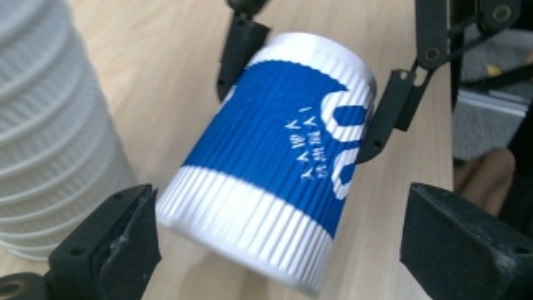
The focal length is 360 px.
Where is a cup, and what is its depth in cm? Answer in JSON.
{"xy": [251, 200], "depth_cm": 11.5}
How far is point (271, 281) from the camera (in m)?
0.185
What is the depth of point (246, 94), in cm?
13.5
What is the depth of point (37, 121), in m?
0.116
